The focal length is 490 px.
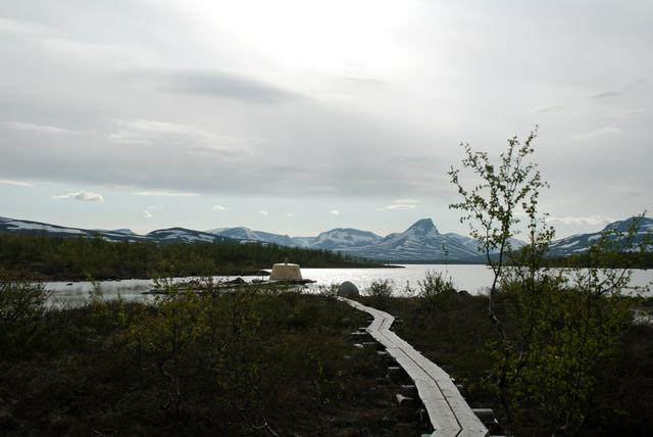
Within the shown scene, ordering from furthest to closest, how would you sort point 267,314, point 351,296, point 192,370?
point 351,296
point 267,314
point 192,370

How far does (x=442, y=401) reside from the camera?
9633mm

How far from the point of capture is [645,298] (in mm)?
7016

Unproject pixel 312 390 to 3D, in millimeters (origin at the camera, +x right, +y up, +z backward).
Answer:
(-343, -4275, -12062)

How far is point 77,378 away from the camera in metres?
11.9

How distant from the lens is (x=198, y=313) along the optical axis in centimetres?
1112

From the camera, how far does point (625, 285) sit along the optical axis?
7.18 metres

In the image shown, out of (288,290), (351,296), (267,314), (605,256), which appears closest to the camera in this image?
(605,256)

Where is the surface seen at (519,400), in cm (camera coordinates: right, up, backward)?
(469, -442, -1177)

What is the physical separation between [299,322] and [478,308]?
10376 millimetres

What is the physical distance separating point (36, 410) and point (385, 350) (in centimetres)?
993

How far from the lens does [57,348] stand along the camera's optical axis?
47.8 feet

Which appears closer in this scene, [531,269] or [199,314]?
[531,269]

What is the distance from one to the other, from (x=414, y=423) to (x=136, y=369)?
7.48 m

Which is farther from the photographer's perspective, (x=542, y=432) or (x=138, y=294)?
(x=138, y=294)

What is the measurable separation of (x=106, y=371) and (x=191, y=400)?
2.85 m

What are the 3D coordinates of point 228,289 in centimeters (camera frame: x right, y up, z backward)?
(-328, -236, -1617)

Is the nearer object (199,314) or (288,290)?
(199,314)

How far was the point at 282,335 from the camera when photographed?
720 inches

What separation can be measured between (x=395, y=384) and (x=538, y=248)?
6.88 meters

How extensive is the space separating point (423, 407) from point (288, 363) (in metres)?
4.54

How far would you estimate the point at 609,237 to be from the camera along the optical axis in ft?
24.9

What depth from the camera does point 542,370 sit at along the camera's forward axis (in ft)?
25.4
